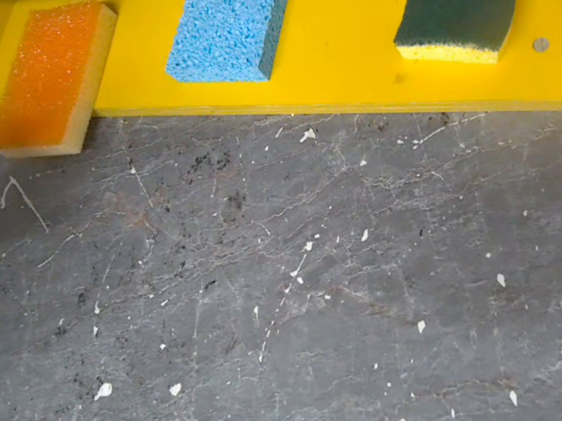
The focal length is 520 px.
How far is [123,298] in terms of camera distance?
1.267 feet

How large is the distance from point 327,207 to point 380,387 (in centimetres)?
10.7

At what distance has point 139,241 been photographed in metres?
0.40

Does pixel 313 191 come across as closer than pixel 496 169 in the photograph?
No

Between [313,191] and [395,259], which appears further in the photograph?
[313,191]

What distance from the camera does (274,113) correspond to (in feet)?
1.22

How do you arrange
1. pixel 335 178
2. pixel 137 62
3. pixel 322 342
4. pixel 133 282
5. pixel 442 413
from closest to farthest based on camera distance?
pixel 442 413 → pixel 322 342 → pixel 335 178 → pixel 133 282 → pixel 137 62

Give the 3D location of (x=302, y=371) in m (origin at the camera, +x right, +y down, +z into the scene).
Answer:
(0.015, 0.086, 0.311)

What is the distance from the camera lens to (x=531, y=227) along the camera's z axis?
0.886 feet

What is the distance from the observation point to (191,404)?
0.34 meters

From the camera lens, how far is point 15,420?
0.40m

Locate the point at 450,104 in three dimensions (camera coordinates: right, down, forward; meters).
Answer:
(0.103, -0.060, 0.303)

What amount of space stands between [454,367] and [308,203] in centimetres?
13.1

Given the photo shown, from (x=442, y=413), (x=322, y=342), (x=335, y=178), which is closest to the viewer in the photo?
(x=442, y=413)

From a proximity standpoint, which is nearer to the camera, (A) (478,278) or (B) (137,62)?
(A) (478,278)

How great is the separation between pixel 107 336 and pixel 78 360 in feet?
0.08

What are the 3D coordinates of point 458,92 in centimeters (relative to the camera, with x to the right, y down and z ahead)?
(10.7, -6.7, 30.1)

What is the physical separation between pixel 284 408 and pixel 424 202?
0.446 feet

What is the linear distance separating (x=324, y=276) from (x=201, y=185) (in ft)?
0.38

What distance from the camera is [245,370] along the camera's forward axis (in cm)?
32.8

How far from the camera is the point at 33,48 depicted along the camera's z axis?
45.9cm

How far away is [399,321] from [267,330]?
0.269ft

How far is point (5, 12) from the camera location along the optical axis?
520 millimetres
